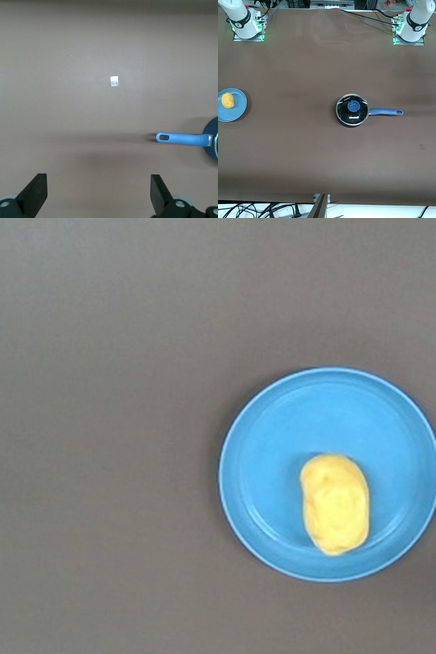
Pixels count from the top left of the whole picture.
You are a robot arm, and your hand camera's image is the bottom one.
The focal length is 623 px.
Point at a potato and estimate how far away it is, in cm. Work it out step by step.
Pixel: (332, 502)
Edge pixels: (332, 455), (340, 554)
Span in the image = √((340 − 332)² + (554 − 455)²) = 99 px
True span ≈ 8.7 cm
Depth = focal length × true span ÷ span in the image = 623 × 8.7 ÷ 99 = 54.7 cm
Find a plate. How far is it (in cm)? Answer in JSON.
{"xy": [324, 406], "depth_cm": 55.3}
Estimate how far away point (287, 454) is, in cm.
56.3
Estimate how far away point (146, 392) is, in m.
0.553
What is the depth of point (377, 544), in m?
0.574
